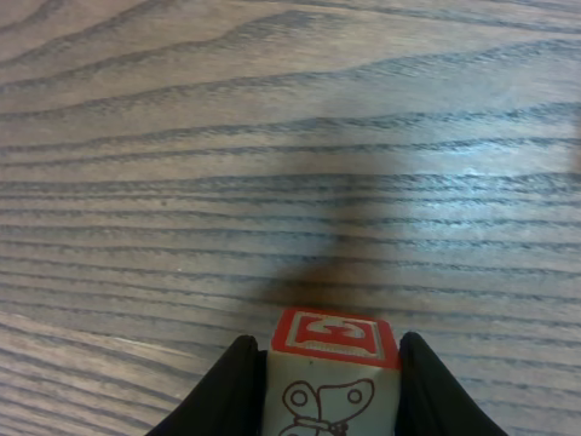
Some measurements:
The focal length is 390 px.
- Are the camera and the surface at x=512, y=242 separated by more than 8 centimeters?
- Yes.
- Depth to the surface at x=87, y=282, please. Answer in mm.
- Approximately 144 millimeters.
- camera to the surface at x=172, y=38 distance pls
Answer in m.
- Approximately 0.14 meters.
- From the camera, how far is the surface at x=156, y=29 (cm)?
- Approximately 14 centimeters.
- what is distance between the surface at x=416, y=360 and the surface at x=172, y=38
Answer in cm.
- Approximately 13 centimeters.
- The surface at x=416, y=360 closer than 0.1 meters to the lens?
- Yes.
